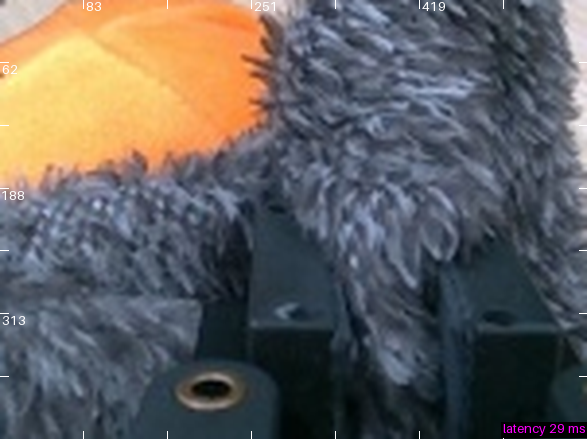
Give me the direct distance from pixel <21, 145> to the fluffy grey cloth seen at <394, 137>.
6.7 centimeters

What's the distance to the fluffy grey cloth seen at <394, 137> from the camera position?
8.9 centimeters

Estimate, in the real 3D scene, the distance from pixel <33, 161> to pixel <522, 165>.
7.4 centimeters

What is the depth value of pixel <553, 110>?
9.5 centimeters

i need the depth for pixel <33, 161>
12.8 centimeters

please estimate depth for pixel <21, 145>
13.0 centimeters

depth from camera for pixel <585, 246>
9.7 centimeters

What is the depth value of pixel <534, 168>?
9.6 centimeters

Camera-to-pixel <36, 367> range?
8.5 centimeters

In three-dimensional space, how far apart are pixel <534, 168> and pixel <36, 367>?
5.8 centimeters

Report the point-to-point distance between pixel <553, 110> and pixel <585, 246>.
1.6 centimeters

